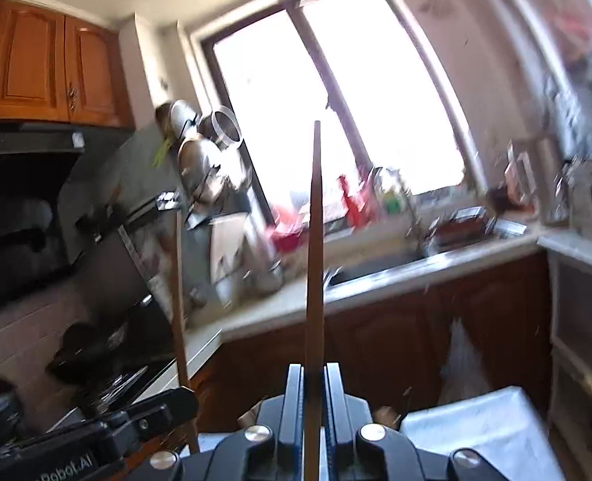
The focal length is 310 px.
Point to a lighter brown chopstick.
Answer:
(313,274)

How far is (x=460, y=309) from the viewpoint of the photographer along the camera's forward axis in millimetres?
769

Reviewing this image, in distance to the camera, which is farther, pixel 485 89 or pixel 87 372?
pixel 485 89

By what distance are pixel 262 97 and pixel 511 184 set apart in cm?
124.0

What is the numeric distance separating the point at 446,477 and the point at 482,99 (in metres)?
1.478

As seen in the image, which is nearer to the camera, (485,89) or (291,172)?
(485,89)

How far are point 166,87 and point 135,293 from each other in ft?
3.072

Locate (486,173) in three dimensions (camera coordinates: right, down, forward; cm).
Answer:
(83.0, -33.2, 115.4)

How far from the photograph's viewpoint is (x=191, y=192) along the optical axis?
108.5cm

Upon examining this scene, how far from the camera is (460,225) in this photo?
926 millimetres

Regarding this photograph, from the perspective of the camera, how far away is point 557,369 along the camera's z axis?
64.5cm

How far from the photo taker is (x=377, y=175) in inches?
51.54

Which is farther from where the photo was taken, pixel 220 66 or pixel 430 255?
pixel 220 66

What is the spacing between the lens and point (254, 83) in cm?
149.4

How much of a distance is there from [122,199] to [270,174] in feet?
2.410

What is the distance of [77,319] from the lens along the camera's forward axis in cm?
92.7

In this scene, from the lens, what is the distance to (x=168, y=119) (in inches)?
41.49

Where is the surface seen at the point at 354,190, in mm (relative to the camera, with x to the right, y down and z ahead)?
(263, -232, 1376)
